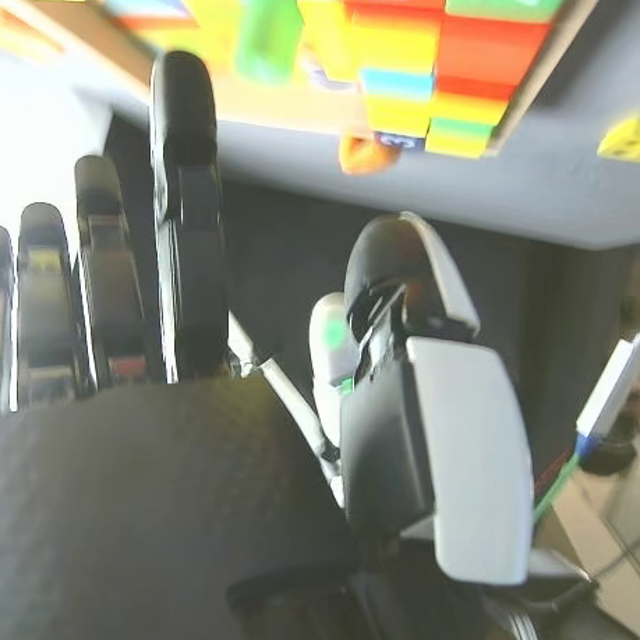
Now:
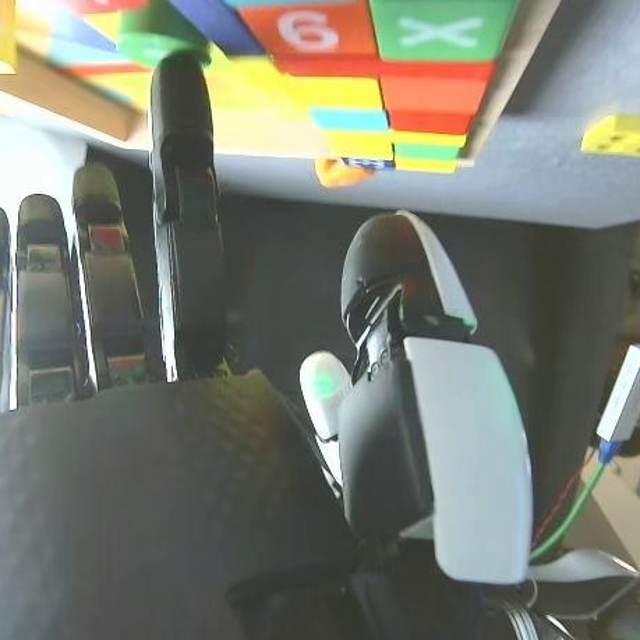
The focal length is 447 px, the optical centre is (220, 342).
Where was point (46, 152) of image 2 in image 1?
[74, 114]
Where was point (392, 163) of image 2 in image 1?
[423, 143]
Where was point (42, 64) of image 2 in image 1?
[97, 12]
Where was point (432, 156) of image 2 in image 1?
[465, 135]
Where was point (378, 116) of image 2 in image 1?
[425, 81]
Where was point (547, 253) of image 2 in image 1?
[545, 271]
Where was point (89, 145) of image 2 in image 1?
[114, 112]
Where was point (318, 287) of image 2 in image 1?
[322, 282]
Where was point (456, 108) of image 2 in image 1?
[501, 76]
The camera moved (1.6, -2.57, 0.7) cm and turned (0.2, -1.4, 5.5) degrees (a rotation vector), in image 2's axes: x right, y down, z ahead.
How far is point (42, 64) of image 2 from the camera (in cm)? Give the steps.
Same point in image 1: (97, 12)
Lens distortion: too large to triangulate
Depth ≈ 24.2 cm
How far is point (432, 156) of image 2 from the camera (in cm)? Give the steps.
Same point in image 1: (465, 135)
Lens distortion: too large to triangulate
Depth ≈ 20.4 cm
